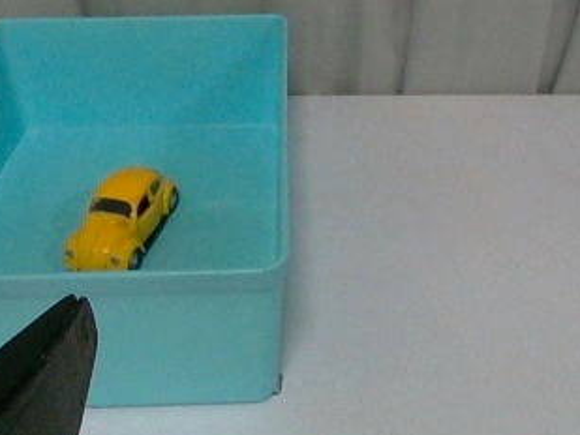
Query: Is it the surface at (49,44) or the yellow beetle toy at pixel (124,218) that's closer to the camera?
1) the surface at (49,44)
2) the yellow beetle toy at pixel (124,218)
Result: 2
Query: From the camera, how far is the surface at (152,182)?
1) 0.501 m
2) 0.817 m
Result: 1
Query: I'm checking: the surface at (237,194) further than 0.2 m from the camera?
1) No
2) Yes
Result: 2
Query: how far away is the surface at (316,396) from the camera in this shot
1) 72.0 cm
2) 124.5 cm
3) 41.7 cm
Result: 3
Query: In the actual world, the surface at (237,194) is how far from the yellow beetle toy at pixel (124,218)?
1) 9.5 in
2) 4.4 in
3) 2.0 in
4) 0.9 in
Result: 2
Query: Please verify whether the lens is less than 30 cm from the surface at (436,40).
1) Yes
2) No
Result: 2
